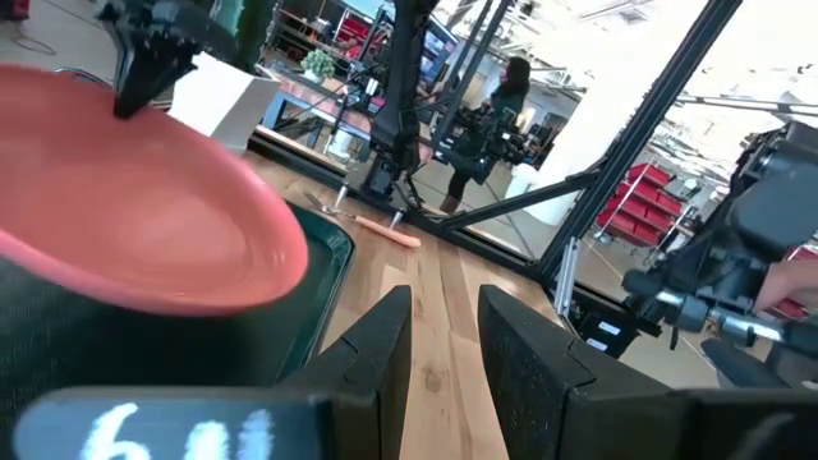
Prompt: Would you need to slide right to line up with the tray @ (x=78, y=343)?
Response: no

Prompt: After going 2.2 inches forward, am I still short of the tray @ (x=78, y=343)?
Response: yes

